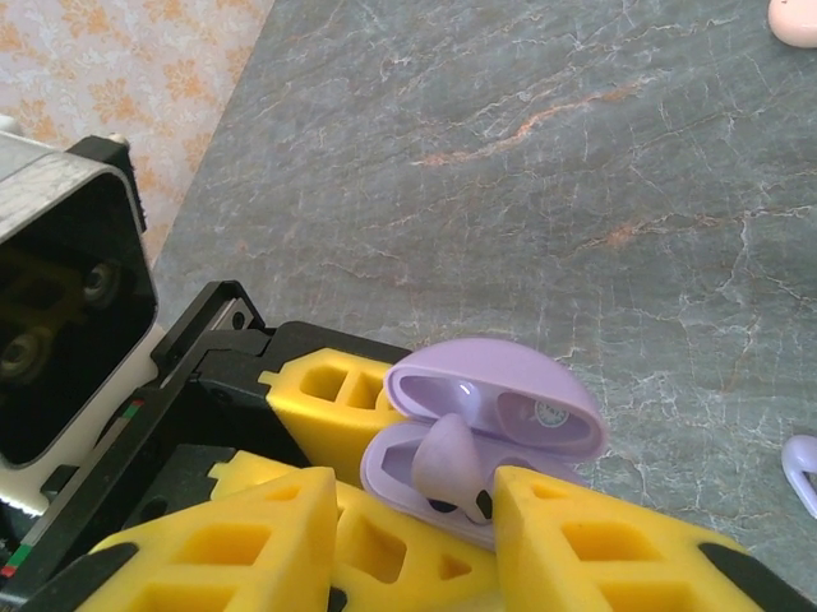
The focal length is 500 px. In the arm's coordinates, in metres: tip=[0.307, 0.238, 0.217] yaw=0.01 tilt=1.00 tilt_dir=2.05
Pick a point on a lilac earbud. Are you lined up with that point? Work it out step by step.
Lilac earbud: at (447, 471)
Spot straight below the gripper: (429, 489)
Error right in the image ≈ 0.004 m
Error up in the image ≈ 0.003 m
Image right, in the arm's axes = (cos(yaw), sin(yaw)) = (cos(0.01), sin(0.01)) = (1.000, 0.010)
Image up, in the arm's axes = (-sin(yaw), cos(yaw)) = (-0.010, 1.000)
Move = error right × image right + error up × image up = 0.004 × (1.000, 0.010) + 0.003 × (-0.010, 1.000) = (0.004, 0.003) m
Goal = tip + move = (0.307, 0.238) + (0.004, 0.003) = (0.311, 0.241) m
Length of the move = √(0.004² + 0.003²) = 0.005 m
Lined up (within 0.02 m)? 0.005 < 0.02, so yes
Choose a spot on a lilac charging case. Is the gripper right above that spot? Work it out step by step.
Lilac charging case: at (531, 417)
Spot straight below the gripper: (429, 489)
Error right in the image ≈ 0.017 m
Error up in the image ≈ 0.014 m
Image right, in the arm's axes = (cos(yaw), sin(yaw)) = (cos(0.01), sin(0.01)) = (1.000, 0.010)
Image up, in the arm's axes = (-sin(yaw), cos(yaw)) = (-0.010, 1.000)
Move = error right × image right + error up × image up = 0.017 × (1.000, 0.010) + 0.014 × (-0.010, 1.000) = (0.017, 0.014) m
Goal = tip + move = (0.307, 0.238) + (0.017, 0.014) = (0.324, 0.252) m
Length of the move = √(0.017² + 0.014²) = 0.022 m
Lined up (within 0.02 m)? 0.022 ≥ 0.02, so no
